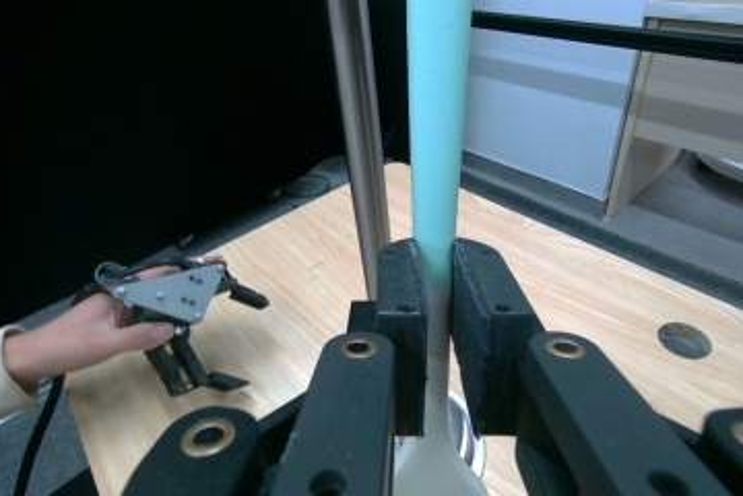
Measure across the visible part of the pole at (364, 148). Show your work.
Physical size: about 1.7 cm
Opposite edges: (348, 151), (381, 147)
Size in pixels = sqrt((381 - 348)^2 + (151 - 147)^2) = 33 px
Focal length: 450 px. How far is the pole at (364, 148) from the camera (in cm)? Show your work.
Distance from the camera = focal length * physical size / size in pixels = 450 * 1.7 / 33 = 23.2 cm
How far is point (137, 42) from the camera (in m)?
1.302
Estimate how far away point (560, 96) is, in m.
1.532
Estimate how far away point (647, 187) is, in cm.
177.2
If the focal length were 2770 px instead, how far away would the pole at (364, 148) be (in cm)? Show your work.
Distance from the camera = focal length * physical size / size in pixels = 2770 * 1.7 / 33 = 142.7 cm
